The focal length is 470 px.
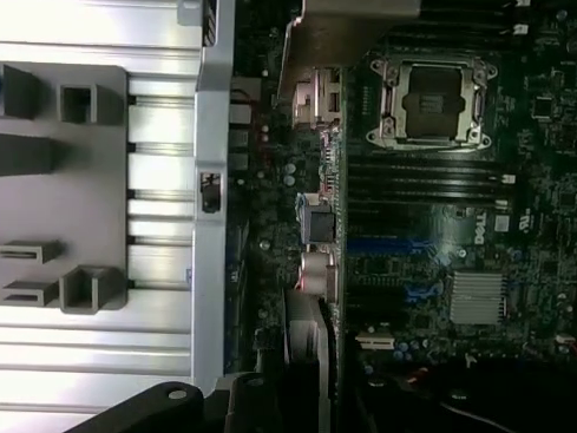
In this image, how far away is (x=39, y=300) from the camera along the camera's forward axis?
14.84 inches

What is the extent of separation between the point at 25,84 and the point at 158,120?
10.7cm

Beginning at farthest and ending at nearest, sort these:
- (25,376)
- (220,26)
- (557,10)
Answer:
1. (25,376)
2. (557,10)
3. (220,26)

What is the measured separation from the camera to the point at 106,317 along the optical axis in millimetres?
410

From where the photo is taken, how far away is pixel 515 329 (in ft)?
1.32

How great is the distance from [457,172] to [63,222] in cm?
33.3

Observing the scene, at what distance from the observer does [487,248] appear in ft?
1.29

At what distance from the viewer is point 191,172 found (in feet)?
1.29

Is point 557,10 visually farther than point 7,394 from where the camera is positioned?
No

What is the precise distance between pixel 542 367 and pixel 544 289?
0.07m

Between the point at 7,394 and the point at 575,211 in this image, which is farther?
the point at 7,394

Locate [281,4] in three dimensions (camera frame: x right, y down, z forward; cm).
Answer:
(-0.6, -16.6, 36.1)

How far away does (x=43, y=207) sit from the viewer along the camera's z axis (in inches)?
15.37

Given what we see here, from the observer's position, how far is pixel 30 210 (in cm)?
39.0

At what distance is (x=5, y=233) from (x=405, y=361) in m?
0.36

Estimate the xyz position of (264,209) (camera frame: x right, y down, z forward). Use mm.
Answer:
(-20, -6, 383)

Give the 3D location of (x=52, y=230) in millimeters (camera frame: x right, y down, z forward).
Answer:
(-202, 12, 393)

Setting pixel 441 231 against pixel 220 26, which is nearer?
pixel 220 26

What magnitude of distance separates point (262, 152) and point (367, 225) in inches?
4.13

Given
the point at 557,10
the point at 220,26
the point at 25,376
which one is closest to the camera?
the point at 220,26

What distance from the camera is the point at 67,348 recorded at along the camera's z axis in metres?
0.41

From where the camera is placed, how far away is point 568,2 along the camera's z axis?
0.37m

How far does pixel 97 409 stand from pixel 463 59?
437 millimetres
